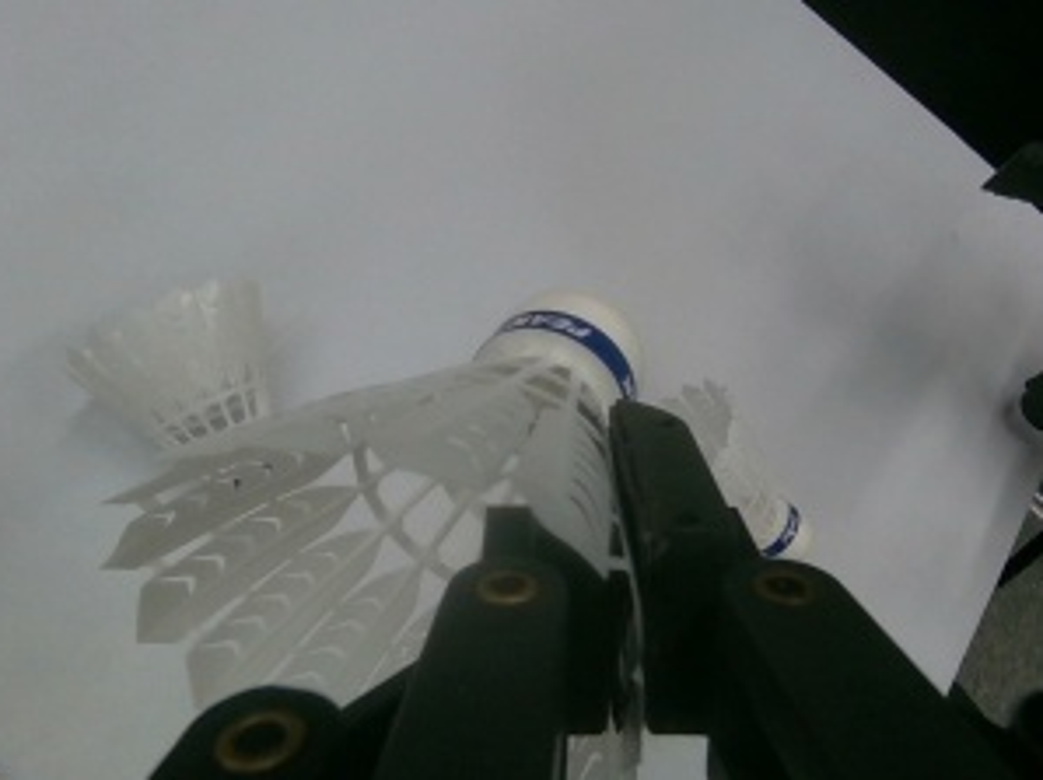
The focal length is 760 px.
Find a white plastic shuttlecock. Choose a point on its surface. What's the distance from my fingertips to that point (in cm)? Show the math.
Where the fingertips would meet: at (594, 470), depth ≈ 11.4 cm
White plastic shuttlecock: at (169, 365), depth ≈ 22.5 cm
Ahead = object depth − fingertip depth = 22.5 − 11.4 = 11.1 cm
Right of the fingertips ≈ -11.7 cm
Down from the fingertips ≈ -2.4 cm
Straight-line distance = √(ahead² + right² + down²) = √(11.1² + (-11.7)² + (-2.4)²) = 16.3 cm
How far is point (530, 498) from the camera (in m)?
0.092
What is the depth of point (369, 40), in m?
0.360
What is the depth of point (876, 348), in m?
0.388
